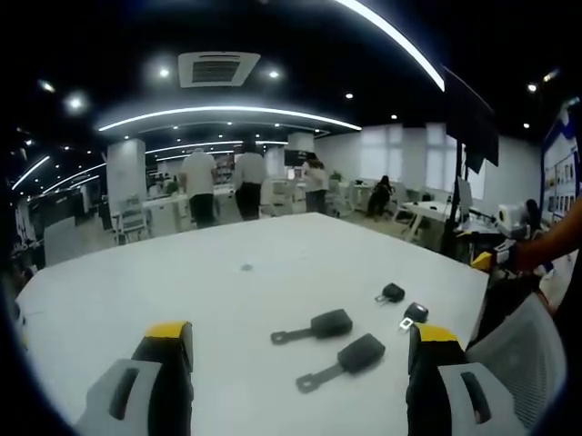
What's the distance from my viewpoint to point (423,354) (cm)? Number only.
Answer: 6.3
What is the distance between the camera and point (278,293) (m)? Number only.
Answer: 0.463
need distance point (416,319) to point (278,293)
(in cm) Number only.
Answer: 33.6
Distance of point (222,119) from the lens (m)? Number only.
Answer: 4.250
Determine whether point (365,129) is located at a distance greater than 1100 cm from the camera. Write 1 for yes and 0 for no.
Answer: 0
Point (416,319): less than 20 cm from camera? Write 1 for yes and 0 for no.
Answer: 0
